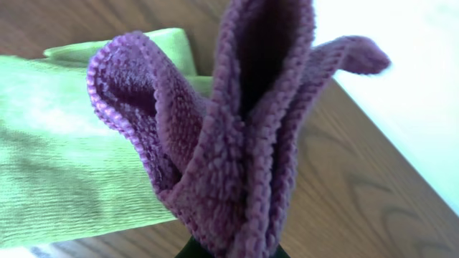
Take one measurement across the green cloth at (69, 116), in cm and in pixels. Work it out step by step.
Physical size ≈ 15.1 cm
Endpoints: (58, 47), (88, 236)
Size in pixels = √((88 - 58)² + (236 - 47)²) = 191 px
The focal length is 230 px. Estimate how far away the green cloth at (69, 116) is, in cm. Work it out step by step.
Distance from the camera = focal length · physical size / size in pixels = 230 · 15.1 / 191 = 18.2 cm
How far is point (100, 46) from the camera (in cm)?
18.4
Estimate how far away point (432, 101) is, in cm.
31.3
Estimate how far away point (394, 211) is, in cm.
37.1
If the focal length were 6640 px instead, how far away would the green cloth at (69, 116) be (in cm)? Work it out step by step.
Distance from the camera = focal length · physical size / size in pixels = 6640 · 15.1 / 191 = 524.9 cm
